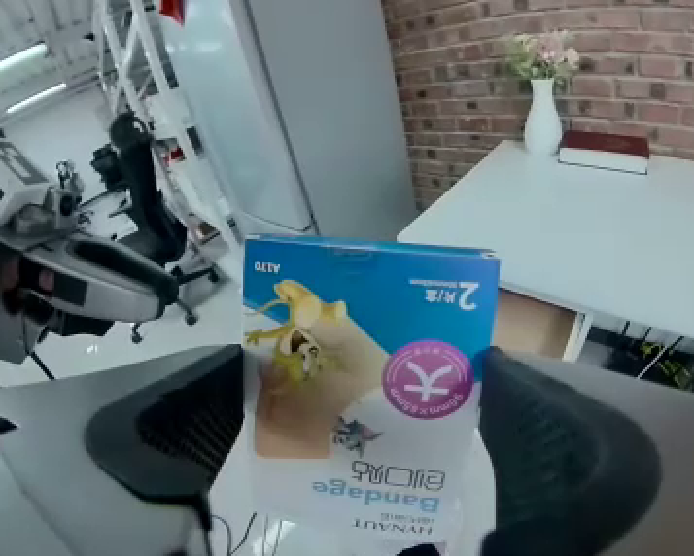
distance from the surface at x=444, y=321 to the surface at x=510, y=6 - 1016 millimetres
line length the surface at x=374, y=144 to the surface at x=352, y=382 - 984 millimetres
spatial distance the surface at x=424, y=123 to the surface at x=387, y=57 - 304 millimetres
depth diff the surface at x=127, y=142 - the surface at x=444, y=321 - 1170 millimetres
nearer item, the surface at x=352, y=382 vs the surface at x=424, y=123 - the surface at x=352, y=382
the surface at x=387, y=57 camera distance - 843 millimetres
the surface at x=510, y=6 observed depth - 552 millimetres
